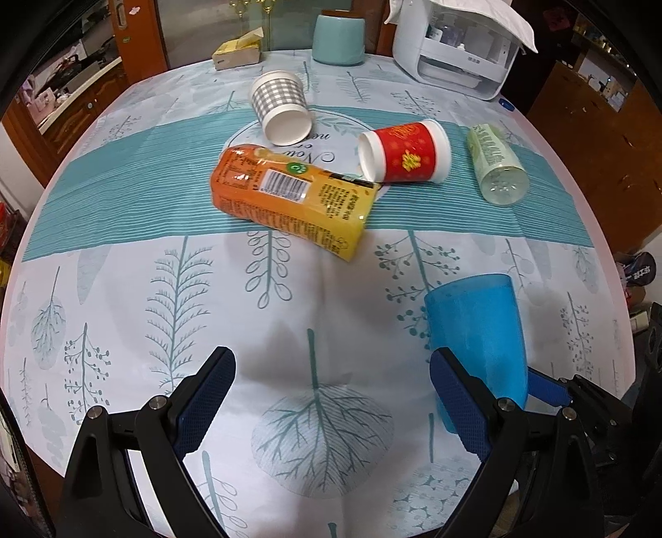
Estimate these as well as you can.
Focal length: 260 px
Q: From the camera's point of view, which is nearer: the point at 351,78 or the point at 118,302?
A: The point at 118,302
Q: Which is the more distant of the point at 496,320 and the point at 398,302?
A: The point at 398,302
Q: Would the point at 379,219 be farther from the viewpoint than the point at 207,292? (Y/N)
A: Y
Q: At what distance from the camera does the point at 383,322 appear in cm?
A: 18.9 centimeters
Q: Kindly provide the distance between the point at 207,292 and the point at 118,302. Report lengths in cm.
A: 9.8 centimeters
